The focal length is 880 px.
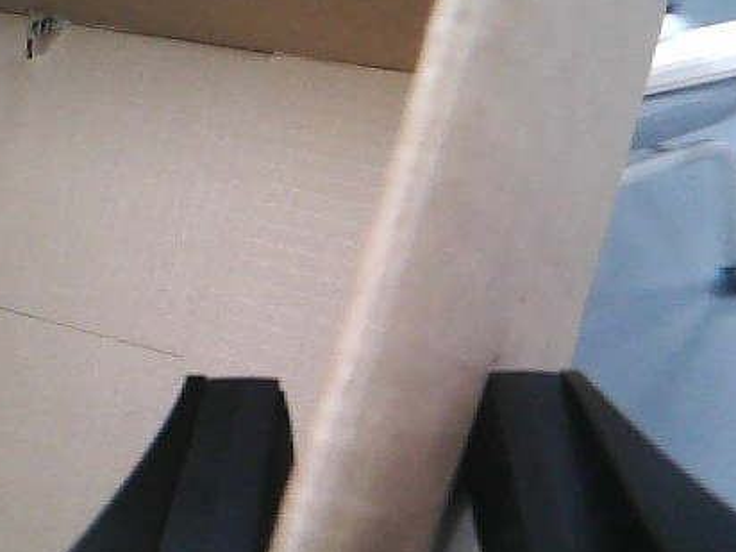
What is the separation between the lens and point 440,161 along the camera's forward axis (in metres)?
0.092

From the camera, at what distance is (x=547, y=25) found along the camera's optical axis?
11.3 cm

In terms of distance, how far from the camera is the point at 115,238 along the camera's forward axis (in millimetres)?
360

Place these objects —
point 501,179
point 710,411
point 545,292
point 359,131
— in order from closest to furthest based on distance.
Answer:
point 501,179 < point 545,292 < point 359,131 < point 710,411

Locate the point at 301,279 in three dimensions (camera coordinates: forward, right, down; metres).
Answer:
(0.334, -0.025, 0.001)

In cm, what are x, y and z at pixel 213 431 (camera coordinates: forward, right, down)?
(10.0, -1.7, 1.7)

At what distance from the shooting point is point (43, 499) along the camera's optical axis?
1.143 ft

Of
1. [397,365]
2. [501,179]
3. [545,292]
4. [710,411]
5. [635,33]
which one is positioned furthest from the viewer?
[710,411]

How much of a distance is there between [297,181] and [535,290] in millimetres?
210

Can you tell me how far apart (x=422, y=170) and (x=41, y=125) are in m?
0.325

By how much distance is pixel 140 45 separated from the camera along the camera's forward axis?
0.369m

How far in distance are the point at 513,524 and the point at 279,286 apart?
0.827 feet

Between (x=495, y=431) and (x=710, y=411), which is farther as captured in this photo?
(x=710, y=411)

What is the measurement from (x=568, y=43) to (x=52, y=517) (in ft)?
0.959

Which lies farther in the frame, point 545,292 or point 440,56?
point 545,292

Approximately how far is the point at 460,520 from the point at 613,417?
0.091 feet

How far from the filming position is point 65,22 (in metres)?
0.379

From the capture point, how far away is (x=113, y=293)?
356 mm

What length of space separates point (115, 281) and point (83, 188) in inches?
1.71

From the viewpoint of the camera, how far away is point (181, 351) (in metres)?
0.343

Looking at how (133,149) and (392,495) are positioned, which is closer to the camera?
(392,495)

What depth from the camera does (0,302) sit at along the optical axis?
0.370 meters

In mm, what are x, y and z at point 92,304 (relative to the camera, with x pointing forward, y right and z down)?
(358, -109, 11)
